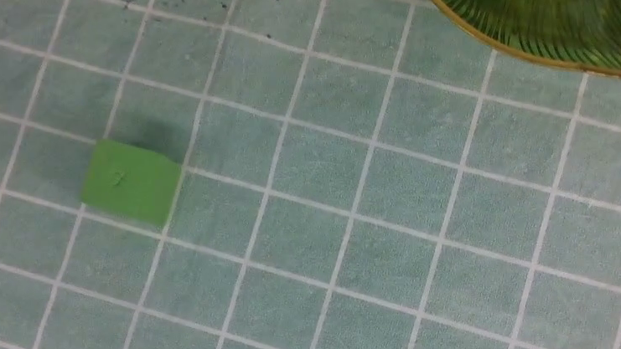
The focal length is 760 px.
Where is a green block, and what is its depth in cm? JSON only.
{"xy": [131, 181], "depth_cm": 38.7}
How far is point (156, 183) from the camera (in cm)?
39.4
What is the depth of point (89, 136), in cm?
42.4
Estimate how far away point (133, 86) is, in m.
0.425
